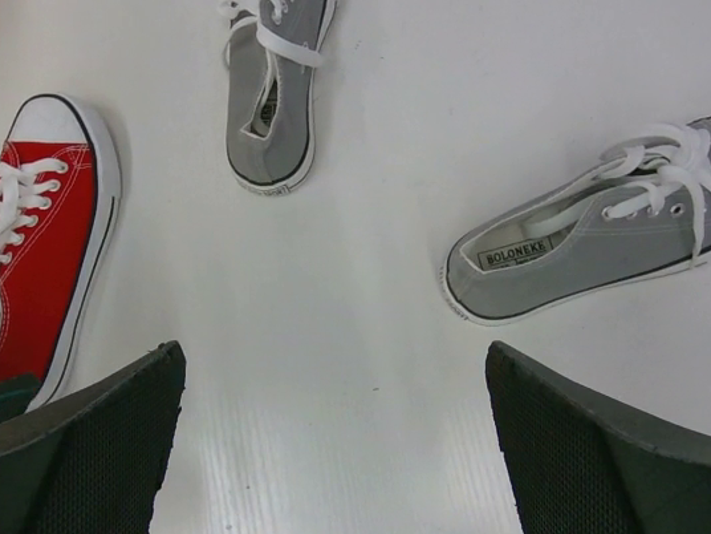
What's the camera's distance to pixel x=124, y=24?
Roughly 0.461m

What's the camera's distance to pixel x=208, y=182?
Roughly 0.409m

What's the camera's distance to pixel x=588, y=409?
Roughly 0.095m

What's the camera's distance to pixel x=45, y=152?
Roughly 0.376m

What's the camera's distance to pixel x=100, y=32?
Roughly 0.461m

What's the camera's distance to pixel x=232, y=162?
Roughly 0.376m

